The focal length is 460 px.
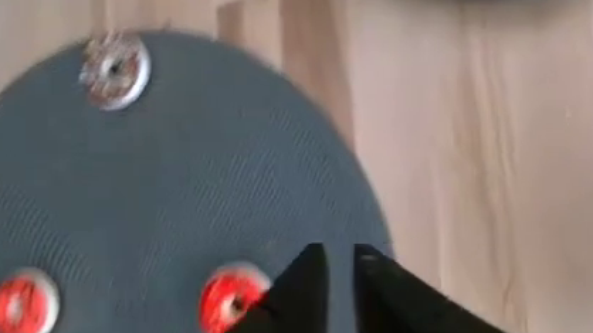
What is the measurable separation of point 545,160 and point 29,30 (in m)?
0.377

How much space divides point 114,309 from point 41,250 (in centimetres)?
7.5

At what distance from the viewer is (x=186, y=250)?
0.305m

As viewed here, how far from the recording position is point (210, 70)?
0.314 m

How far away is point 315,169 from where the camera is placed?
28.7 cm

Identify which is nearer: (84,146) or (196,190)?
(196,190)

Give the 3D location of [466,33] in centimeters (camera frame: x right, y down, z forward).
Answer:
(10.0, -7.8, 27.2)

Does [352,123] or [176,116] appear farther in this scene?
[176,116]

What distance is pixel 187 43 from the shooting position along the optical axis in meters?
0.321

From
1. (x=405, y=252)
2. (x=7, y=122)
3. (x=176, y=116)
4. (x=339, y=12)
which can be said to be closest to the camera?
(x=405, y=252)

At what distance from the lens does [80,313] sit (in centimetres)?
32.3

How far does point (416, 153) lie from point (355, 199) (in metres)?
0.045

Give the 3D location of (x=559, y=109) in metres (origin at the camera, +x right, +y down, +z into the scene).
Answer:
(0.146, -0.031, 0.254)

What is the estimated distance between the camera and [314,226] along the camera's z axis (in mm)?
283

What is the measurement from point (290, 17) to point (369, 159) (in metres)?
0.107

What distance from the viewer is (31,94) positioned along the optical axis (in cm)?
35.4

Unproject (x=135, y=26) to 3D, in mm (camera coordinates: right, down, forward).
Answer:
(-116, -101, 336)

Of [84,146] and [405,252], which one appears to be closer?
[405,252]

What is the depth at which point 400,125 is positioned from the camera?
277 mm

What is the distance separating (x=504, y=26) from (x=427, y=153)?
0.085 meters

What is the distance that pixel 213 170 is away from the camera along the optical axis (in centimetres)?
30.6

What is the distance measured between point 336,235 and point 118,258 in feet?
0.510

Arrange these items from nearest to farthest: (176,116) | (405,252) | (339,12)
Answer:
(405,252)
(339,12)
(176,116)
